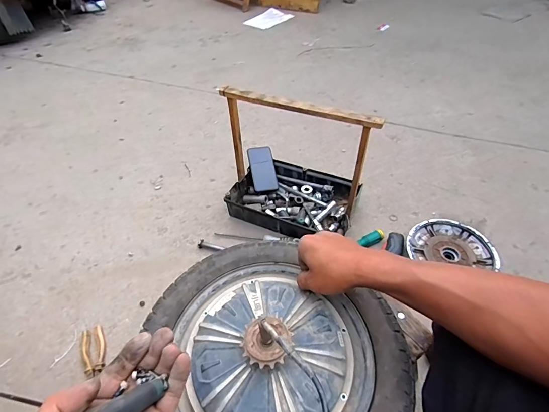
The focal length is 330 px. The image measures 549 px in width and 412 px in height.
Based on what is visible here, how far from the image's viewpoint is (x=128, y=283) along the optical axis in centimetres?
89.9

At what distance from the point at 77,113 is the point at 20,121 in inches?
9.83

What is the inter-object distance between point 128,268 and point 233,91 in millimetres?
572

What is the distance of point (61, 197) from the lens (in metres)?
1.135

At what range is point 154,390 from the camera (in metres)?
0.280

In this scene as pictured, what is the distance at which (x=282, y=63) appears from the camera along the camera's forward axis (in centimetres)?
167.9

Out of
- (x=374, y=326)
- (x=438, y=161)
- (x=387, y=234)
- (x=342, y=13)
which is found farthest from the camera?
(x=342, y=13)

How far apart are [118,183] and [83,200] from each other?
0.123 m

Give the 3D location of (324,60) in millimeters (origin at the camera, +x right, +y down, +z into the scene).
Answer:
(254, -746, 1676)

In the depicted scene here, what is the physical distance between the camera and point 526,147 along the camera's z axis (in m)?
1.190

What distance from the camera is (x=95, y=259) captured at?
954 millimetres

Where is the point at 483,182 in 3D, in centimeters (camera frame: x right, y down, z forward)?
(68.9, -7.9, 107.9)

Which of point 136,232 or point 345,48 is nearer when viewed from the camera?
point 136,232

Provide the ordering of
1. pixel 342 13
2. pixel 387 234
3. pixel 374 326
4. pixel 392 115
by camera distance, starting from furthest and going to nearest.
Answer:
pixel 342 13 → pixel 392 115 → pixel 387 234 → pixel 374 326

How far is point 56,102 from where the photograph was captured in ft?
5.028

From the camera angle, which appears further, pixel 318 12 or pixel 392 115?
pixel 318 12

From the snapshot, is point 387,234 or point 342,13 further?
point 342,13

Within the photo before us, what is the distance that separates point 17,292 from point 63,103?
99.1 cm

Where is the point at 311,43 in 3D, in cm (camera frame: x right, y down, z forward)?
(20.4, -88.3, 178.1)

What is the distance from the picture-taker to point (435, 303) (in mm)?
353

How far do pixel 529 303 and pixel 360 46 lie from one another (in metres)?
1.767

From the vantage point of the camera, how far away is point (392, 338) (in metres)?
0.439

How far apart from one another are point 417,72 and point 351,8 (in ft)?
2.395
